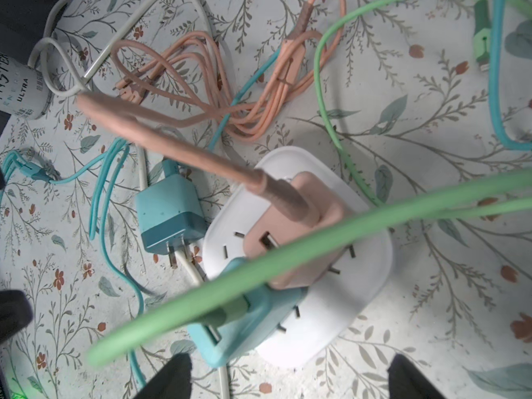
Suppose the image is cut in two down the middle and only the right piece is saved. Is the teal plug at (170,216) in the saved piece?
No.
If someone looks at a mirrored copy of this photo, which side, left or right, should they search for the teal plug?
Right.
